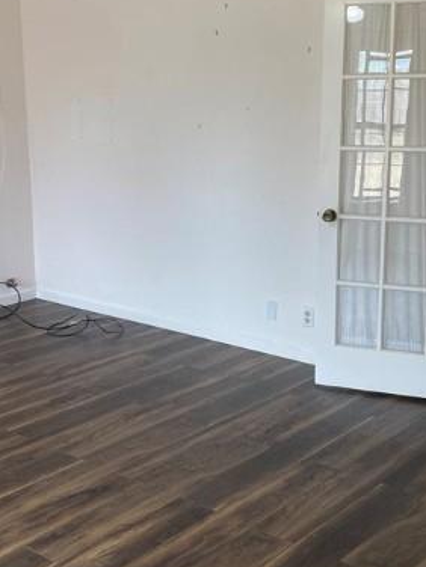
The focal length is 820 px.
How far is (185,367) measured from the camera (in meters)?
4.79

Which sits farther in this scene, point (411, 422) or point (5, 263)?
point (5, 263)

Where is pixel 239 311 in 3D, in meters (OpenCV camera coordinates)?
(0.16, 0.17, 5.08)

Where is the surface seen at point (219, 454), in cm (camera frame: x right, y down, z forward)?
(3, 77, 370)

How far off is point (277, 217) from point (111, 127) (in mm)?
1444

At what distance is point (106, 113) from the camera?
549 centimetres

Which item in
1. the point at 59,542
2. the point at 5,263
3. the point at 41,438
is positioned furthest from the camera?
the point at 5,263

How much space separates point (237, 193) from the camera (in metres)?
4.90

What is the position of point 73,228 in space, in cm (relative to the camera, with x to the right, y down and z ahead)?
(-101, -40, 593)

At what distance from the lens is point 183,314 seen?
538cm

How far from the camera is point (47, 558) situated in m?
2.91

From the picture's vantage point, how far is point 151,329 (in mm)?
5493

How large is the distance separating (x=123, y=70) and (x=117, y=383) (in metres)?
2.10

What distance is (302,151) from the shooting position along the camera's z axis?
457 cm

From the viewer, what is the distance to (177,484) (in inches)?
135

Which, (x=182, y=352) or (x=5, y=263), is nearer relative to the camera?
(x=182, y=352)

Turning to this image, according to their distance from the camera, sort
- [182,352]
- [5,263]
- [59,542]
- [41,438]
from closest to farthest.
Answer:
[59,542]
[41,438]
[182,352]
[5,263]

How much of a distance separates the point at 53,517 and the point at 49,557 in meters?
0.27

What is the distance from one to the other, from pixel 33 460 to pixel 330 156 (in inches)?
82.9

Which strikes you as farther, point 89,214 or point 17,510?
point 89,214

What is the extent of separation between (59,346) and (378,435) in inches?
87.0

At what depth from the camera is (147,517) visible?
10.4 feet

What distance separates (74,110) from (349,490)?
3.44m
